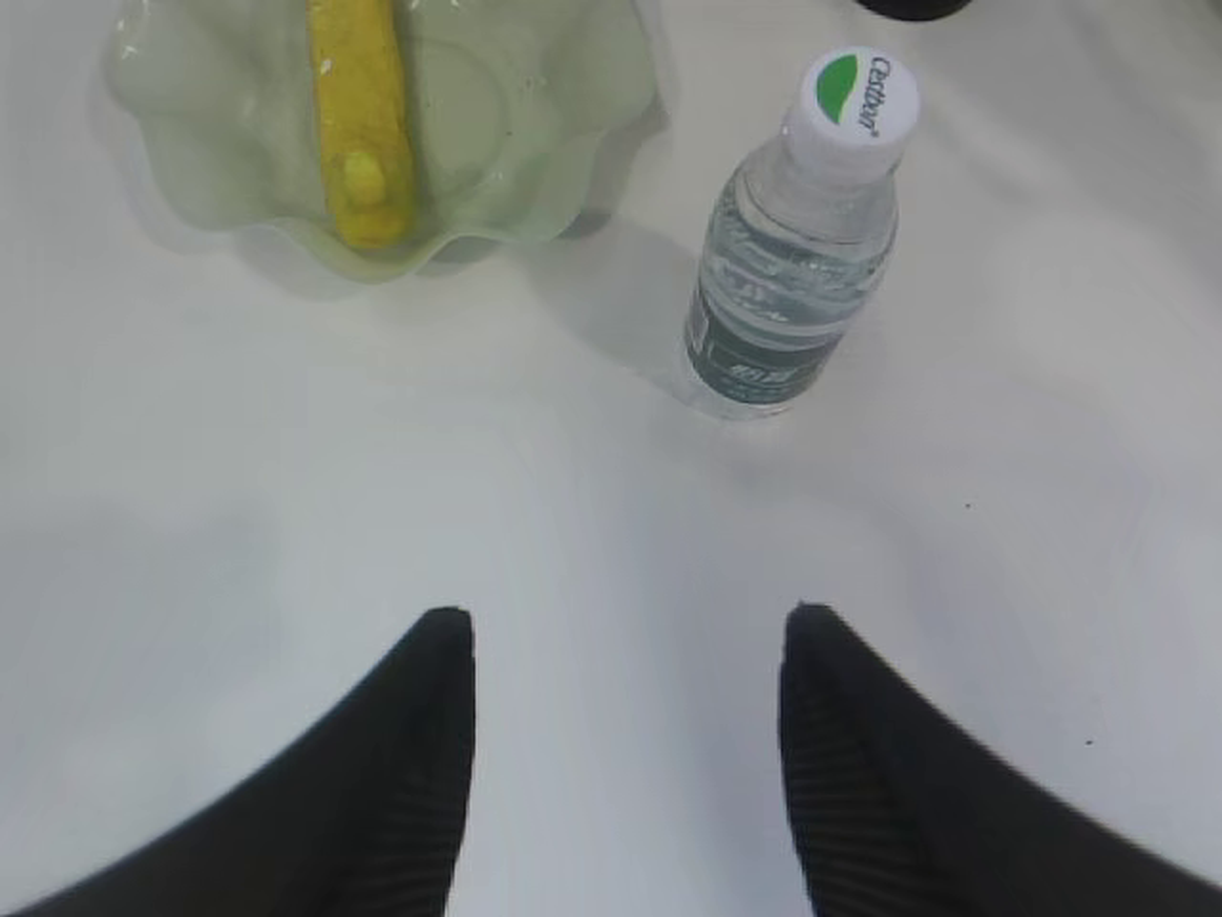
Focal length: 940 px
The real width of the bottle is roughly 5.6 cm.
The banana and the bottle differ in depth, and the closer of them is the bottle.
